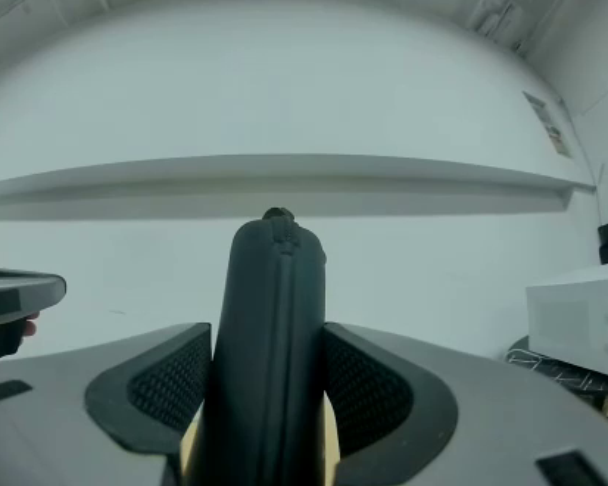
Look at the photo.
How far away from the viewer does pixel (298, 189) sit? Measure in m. 0.802
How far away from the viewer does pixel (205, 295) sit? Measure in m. 0.674
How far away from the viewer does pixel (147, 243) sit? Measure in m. 0.673
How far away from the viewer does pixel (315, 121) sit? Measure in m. 0.716
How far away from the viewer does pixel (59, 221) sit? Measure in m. 0.612
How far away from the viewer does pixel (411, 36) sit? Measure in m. 1.049
